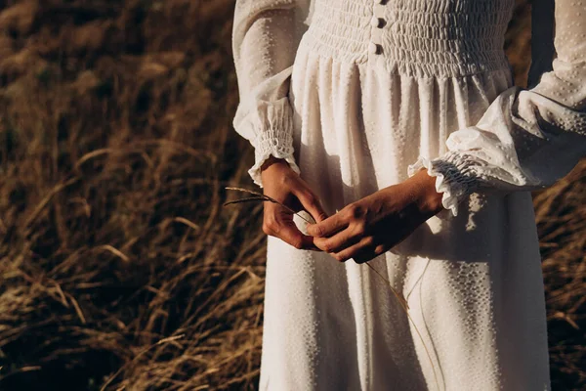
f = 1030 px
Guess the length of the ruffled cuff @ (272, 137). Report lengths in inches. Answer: 4.5 in
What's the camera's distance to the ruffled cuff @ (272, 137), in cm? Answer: 132.0 cm
